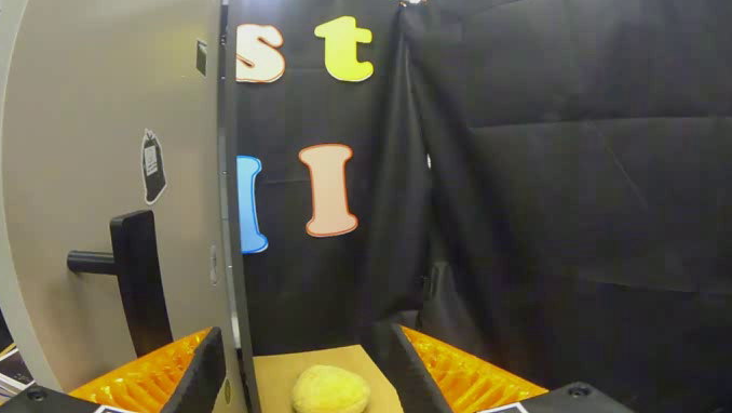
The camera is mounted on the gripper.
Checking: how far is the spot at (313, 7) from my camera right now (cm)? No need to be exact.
96cm
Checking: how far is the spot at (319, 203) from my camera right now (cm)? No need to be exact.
99cm
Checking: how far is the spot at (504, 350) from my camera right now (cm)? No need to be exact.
77cm
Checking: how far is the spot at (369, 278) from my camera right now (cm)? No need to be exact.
106cm
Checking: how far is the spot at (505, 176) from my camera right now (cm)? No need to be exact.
79cm
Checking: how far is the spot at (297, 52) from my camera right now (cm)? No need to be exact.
94cm
